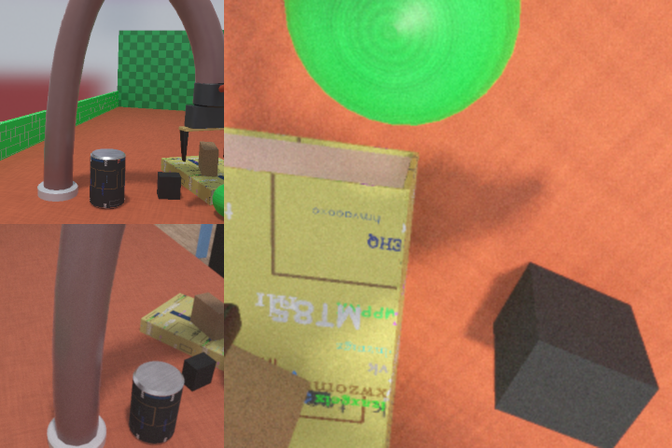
| the box at (233, 438) depth from viewpoint | 22.0 cm |
| the block at (570, 360) depth | 22.7 cm |
| camera-to-book at (264, 256) distance | 23.4 cm |
| point (366, 363) distance from lens | 25.3 cm |
| point (333, 93) vs the ball at (401, 3) nearer | The ball at (401, 3) |
| range delta point (270, 168) minus point (498, 74) | 3.7 cm |
